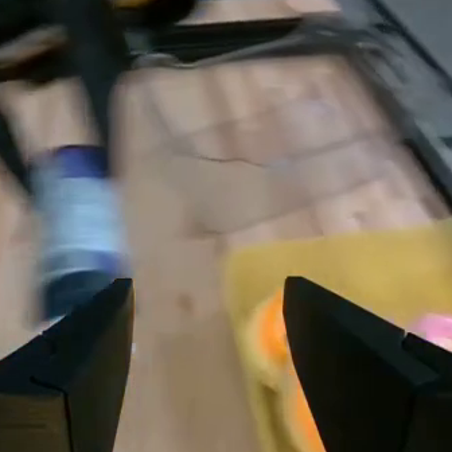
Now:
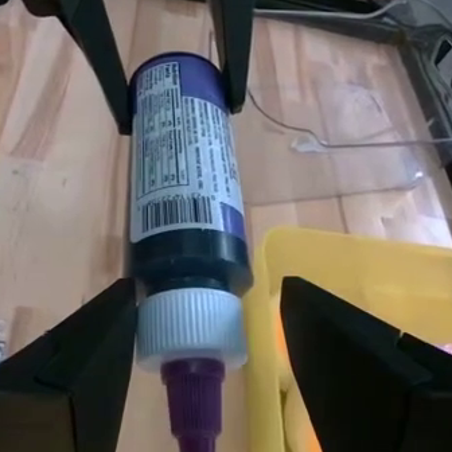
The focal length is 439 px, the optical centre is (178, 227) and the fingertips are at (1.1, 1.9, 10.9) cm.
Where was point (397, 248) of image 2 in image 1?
[371, 236]
